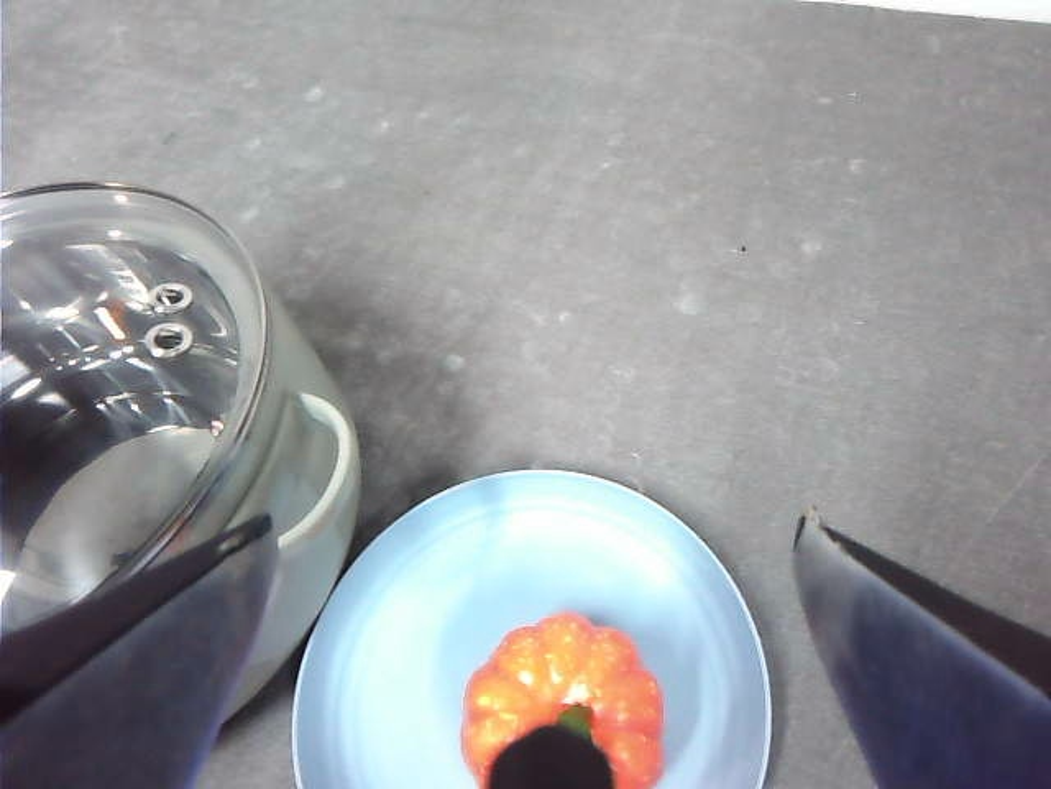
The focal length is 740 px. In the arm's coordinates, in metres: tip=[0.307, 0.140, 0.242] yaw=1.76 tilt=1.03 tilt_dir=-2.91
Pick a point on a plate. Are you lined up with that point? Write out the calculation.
Plate: at (495, 576)
Spot straight below the gripper: (570, 782)
Offset right in the image ≈ -0.034 m
Offset up in the image ≈ 0.088 m
Image right, in the arm's axes = (cos(yaw), sin(yaw)) = (cos(1.76), sin(1.76)) = (-0.188, 0.982)
Image up, in the arm's axes = (-sin(yaw), cos(yaw)) = (-0.982, -0.188)
Move = offset right * image right + offset up * image up = -0.034 * (-0.188, 0.982) + 0.088 * (-0.982, -0.188) = (-0.080, -0.050) m
Target = tip + move = (0.307, 0.140) + (-0.080, -0.050) = (0.227, 0.090) m
Distance to move = sqrt((-0.080)^2 + (-0.050)^2) = 0.094 m
Lined up (within 0.02 m)? 0.094 >= 0.02, so no
